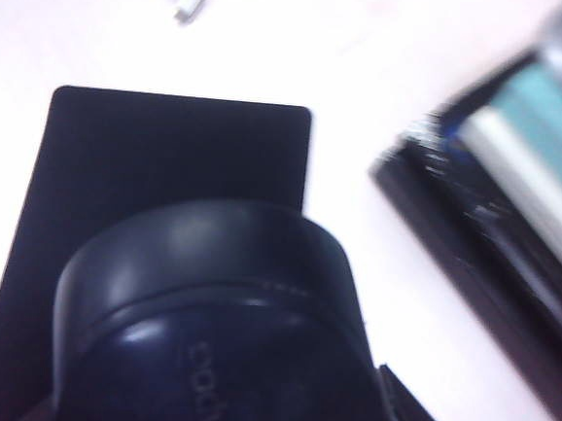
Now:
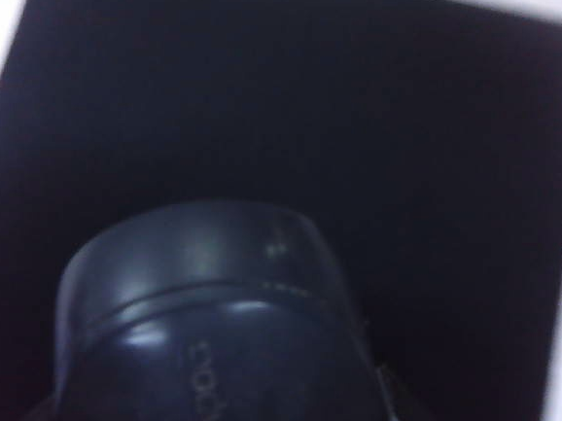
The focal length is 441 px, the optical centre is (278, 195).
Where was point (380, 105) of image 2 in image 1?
[224, 157]
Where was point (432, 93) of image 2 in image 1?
[248, 149]
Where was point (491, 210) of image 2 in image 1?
[277, 198]
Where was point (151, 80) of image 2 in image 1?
[116, 159]
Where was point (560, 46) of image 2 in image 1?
[306, 120]
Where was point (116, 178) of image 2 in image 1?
[102, 205]
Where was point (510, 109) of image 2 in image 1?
[284, 151]
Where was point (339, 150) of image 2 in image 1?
[206, 179]
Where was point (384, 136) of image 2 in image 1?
[227, 171]
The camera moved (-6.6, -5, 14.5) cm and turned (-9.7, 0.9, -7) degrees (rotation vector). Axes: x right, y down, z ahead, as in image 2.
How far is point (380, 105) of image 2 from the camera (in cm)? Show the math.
Same point in image 1: (224, 157)
Lens distortion: small
Corrected for the turn = (224, 157) rotated by (9.7, -0.9, 7) degrees = (225, 73)
Parallax in x = 225 − 380 = -155 px
Pixels from centre = 225 − 278 = -53 px
Depth = (focal length × move right − pixels from centre × move ahead) / parallax = (441 × (-6.6) − (-53) × 14.5) / (-155) = (-2910.6 − (-768.5)) / (-155) = -2142.1 / (-155) = 13.8 cm
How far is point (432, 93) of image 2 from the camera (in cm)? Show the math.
Same point in image 1: (248, 149)
Lens distortion: small
Corrected for the turn = (248, 149) rotated by (9.7, -0.9, 7) degrees = (251, 68)
Parallax in x = 251 − 432 = -181 px
Pixels from centre = 251 − 278 = -27 px
Depth = (focal length × move right − pixels from centre × move ahead) / parallax = (441 × (-6.6) − (-27) × 14.5) / (-181) = (-2910.6 − (-391.5)) / (-181) = -2519.1 / (-181) = 13.9 cm
